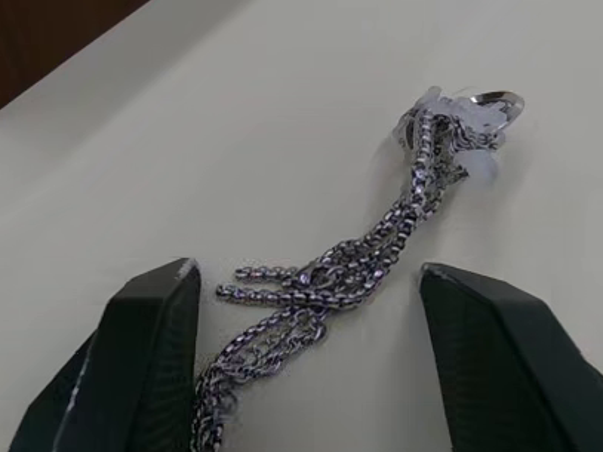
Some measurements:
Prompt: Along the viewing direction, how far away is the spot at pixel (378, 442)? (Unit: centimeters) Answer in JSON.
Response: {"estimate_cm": 9}

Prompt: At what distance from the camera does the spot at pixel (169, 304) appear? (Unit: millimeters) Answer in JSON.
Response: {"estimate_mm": 72}

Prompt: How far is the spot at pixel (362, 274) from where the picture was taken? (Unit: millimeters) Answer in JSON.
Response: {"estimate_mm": 101}

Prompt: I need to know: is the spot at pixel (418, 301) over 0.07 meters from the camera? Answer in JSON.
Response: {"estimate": true}

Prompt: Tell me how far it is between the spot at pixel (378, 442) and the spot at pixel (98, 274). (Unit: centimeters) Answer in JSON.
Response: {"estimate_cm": 6}

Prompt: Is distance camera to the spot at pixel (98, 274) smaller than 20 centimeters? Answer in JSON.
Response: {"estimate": true}

